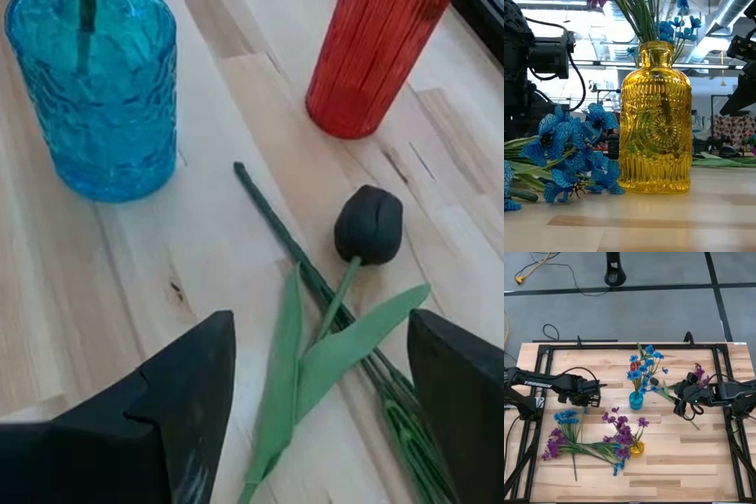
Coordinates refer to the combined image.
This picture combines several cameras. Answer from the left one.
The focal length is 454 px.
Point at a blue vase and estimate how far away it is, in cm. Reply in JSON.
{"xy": [93, 92], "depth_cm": 16.9}
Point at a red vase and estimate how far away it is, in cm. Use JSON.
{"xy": [365, 56], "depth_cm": 24.0}
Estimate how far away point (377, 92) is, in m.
0.26
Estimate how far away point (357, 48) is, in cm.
23.9
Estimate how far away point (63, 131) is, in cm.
18.8
